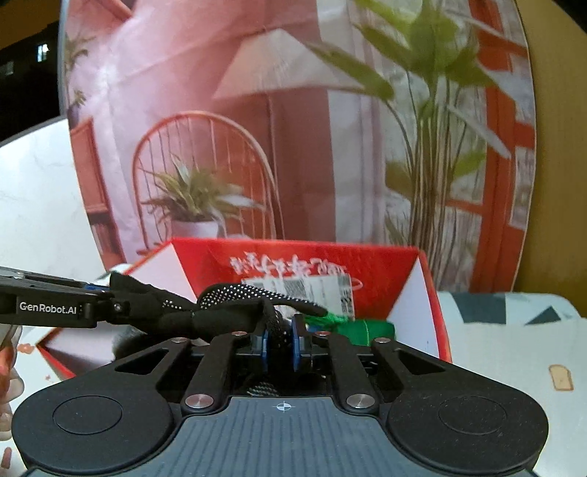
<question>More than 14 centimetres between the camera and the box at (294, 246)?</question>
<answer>yes</answer>
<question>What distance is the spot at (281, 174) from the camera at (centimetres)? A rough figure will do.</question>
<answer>51 centimetres</answer>
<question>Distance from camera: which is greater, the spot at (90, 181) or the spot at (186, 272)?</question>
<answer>the spot at (90, 181)</answer>
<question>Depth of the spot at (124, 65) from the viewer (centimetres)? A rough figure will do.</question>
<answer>50 centimetres</answer>
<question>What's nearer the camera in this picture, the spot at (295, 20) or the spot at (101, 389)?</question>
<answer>the spot at (101, 389)</answer>
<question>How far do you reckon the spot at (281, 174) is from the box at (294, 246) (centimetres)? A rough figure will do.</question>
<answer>26 centimetres</answer>
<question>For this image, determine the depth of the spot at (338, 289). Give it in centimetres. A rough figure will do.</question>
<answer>30 centimetres</answer>
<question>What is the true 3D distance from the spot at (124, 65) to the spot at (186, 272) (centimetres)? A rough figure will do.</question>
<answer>60 centimetres</answer>
